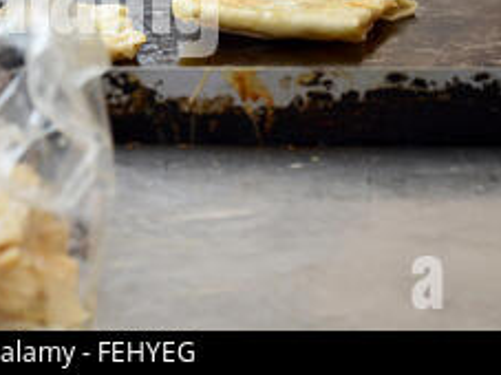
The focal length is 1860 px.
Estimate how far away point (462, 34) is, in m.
1.234
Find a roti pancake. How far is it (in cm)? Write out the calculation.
Pixel: (296, 5)
Edge pixels: (173, 7), (416, 5)
Apparent size = sqrt((416 - 173)^2 + (7 - 5)^2) = 243 px
Physical size ≈ 16.1 cm
Distance = focal length * physical size / apparent size = 1860 * 16.1 / 243 = 123.2 cm
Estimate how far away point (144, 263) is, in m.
0.937
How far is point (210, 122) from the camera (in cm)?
107.4
